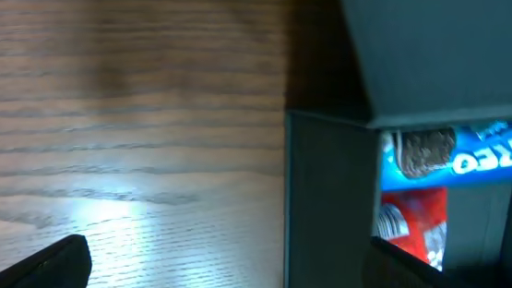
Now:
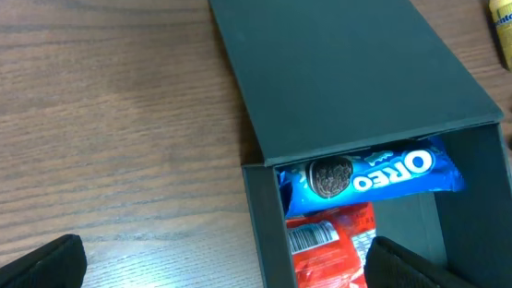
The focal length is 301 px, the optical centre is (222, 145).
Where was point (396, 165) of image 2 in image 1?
[510, 143]
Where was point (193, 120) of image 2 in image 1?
[224, 25]
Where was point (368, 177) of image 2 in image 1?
[474, 156]
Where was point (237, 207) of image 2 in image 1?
[269, 168]
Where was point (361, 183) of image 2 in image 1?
[463, 163]
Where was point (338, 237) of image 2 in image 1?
[407, 231]
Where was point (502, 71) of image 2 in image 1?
out of view
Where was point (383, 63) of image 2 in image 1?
out of view
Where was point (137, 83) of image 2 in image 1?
out of view
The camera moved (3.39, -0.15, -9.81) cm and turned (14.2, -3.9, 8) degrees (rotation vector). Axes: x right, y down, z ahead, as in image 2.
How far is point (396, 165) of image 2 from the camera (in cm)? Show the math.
In image 1: (510, 143)
Lens distortion: small
With the camera's turn undone = (510, 143) rotated by (-14.2, 3.9, -8) degrees = (558, 176)
Parallax in x = 558 − 396 = 162 px
Pixels from centre = 558 − 222 = 336 px
Depth = (focal length × move right − pixels from centre × move ahead) / parallax = (301 × 3.39 − 336 × (-9.81)) / 162 = (1020.39 − (-3296.16)) / 162 = 4316.55 / 162 = 26.6 cm
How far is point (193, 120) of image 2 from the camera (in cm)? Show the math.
In image 1: (224, 25)
Lens distortion: small
With the camera's turn undone = (224, 25) rotated by (-14.2, 3.9, -8) degrees = (233, 104)
Parallax in x = 233 − 193 = 40 px
Pixels from centre = 233 − 222 = 11 px
Depth = (focal length × move right − pixels from centre × move ahead) / parallax = (301 × 3.39 − 11 × (-9.81)) / 40 = (1020.39 − (-107.91)) / 40 = 1128.3 / 40 = 28.2 cm
